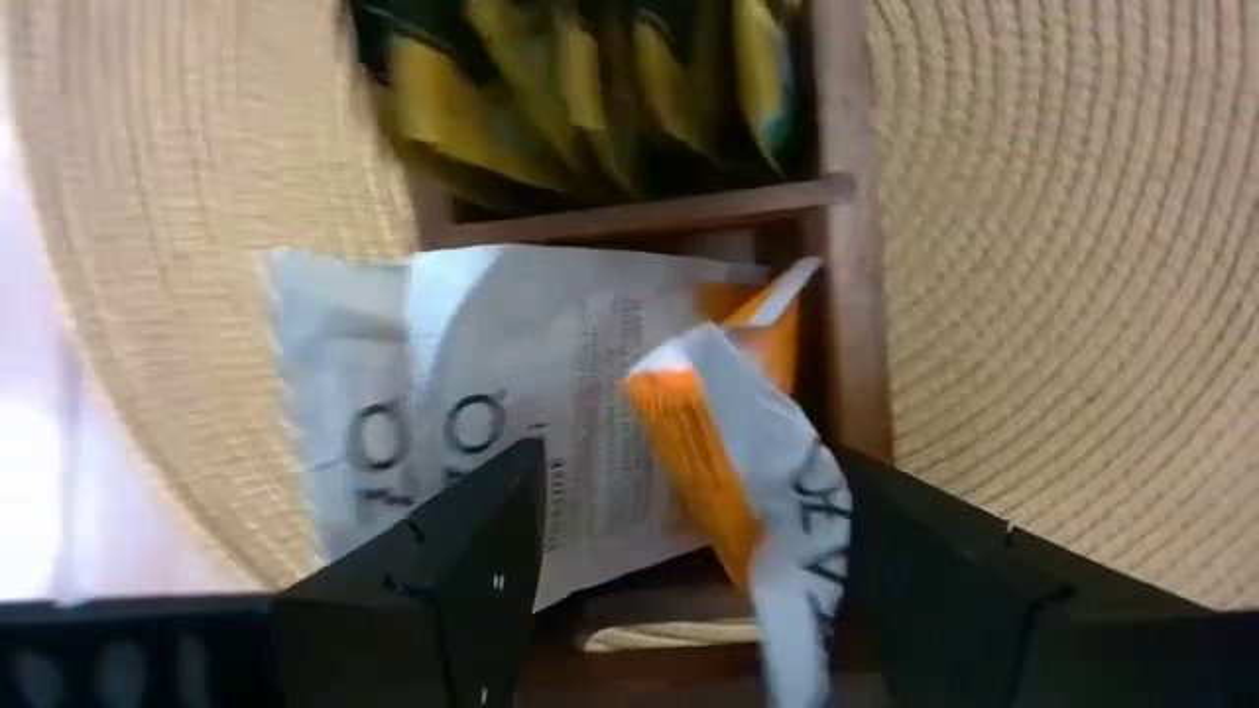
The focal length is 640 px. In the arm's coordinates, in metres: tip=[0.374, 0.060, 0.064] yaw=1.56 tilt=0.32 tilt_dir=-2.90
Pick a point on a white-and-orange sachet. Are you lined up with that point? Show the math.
White-and-orange sachet: pixel (748, 463)
Where the gripper would land: (693, 471)
Offset right in the picture: about 0.008 m
Offset up in the picture: about 0.004 m
Picture right, in the arm's axes = (cos(yaw), sin(yaw)) = (cos(1.56), sin(1.56)) = (0.011, 1.000)
Picture up, in the arm's axes = (-sin(yaw), cos(yaw)) = (-1.000, 0.011)
Move = offset right * picture right + offset up * picture up = 0.008 * (0.011, 1.000) + 0.004 * (-1.000, 0.011) = (-0.004, 0.008) m
New position = tip + move = (0.374, 0.060) + (-0.004, 0.008) = (0.370, 0.068) m
Length of the move = sqrt((-0.004)^2 + 0.008^2) = 0.009 m
Lined up (within 0.02 m)? 0.009 < 0.02, so yes
